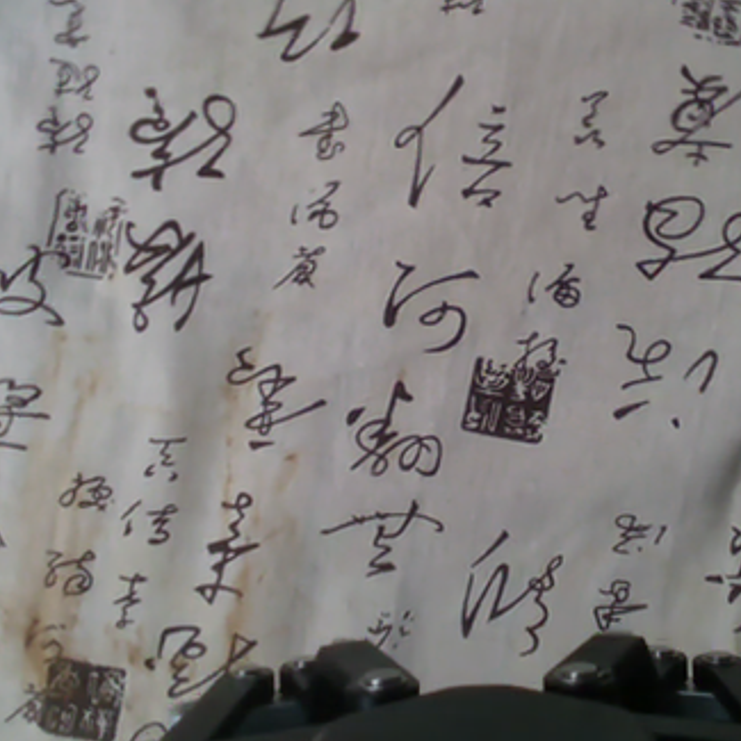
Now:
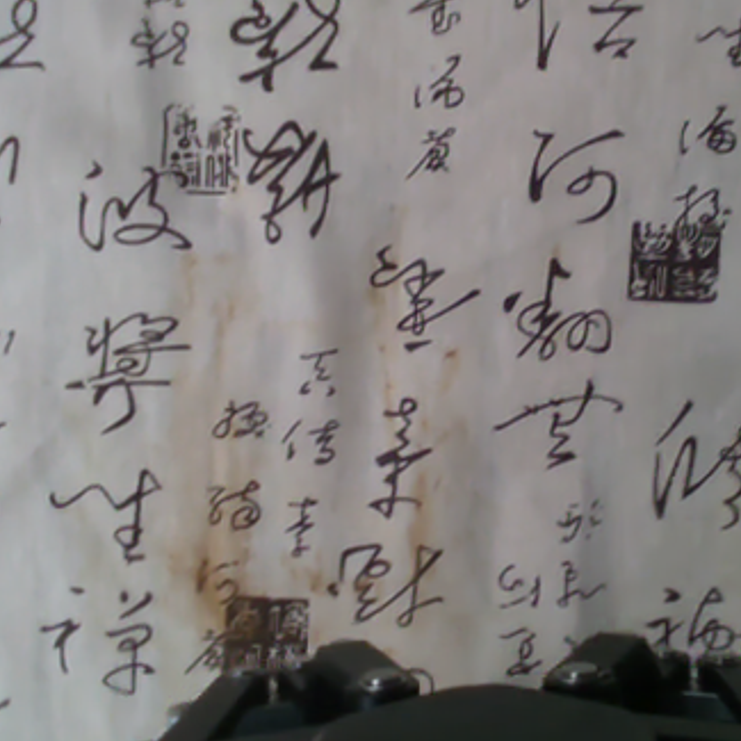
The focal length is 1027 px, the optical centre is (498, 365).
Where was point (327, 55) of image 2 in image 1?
[215, 164]
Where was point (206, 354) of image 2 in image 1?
[63, 426]
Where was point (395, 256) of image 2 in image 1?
[253, 358]
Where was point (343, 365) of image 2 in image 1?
[188, 454]
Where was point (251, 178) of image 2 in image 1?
[128, 268]
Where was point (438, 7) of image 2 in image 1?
[325, 136]
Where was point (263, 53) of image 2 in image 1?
[157, 154]
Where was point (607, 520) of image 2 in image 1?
[416, 633]
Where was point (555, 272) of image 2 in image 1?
[398, 394]
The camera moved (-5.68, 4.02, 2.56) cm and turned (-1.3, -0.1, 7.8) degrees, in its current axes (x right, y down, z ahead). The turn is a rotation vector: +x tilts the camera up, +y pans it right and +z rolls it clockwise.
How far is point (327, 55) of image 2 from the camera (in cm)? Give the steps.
Match in image 1: (215, 164)
Lens distortion: small
With the camera's turn undone = (215, 164) rotated by (1.3, 0.1, -7.8) degrees = (189, 180)
Disparity in x = 189 - 327 = -138 px
Pixels from centre = 189 - 498 = -309 px
Depth = (focal length * move right - pixels from centre * move ahead) / disparity = (1027 * (-5.68) - (-309) * 2.56) / (-138) = (-5833.36 - (-791.04)) / (-138) = -5042.32 / (-138) = 36.5 cm
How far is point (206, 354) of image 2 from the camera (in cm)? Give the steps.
Match in image 1: (63, 426)
Lens distortion: small
With the camera's turn undone = (63, 426) rotated by (1.3, 0.1, -7.8) degrees = (77, 461)
Disparity in x = 77 - 206 = -129 px
Pixels from centre = 77 - 498 = -421 px
Depth = (focal length * move right - pixels from centre * move ahead) / disparity = (1027 * (-5.68) - (-421) * 2.56) / (-129) = (-5833.36 - (-1077.76)) / (-129) = -4755.6 / (-129) = 36.9 cm
